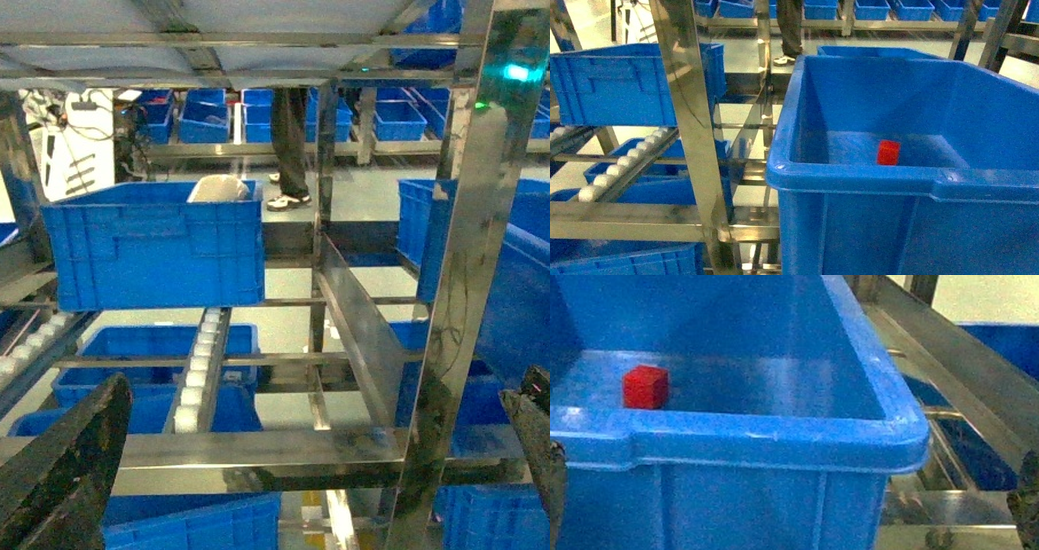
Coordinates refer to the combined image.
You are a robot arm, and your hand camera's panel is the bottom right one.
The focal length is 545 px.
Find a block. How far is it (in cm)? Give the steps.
Location: (645, 387)
Opposite edges: (622, 387), (668, 387)
Span in the image = 668 - 622 = 46 px
Real span: about 4.8 cm
Depth = focal length * real span / span in the image = 545 * 4.8 / 46 = 56.9 cm
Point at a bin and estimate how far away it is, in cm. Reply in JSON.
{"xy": [637, 435], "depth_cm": 20.7}
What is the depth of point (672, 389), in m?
0.61
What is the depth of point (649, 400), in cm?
55.4
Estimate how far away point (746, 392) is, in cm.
61.4
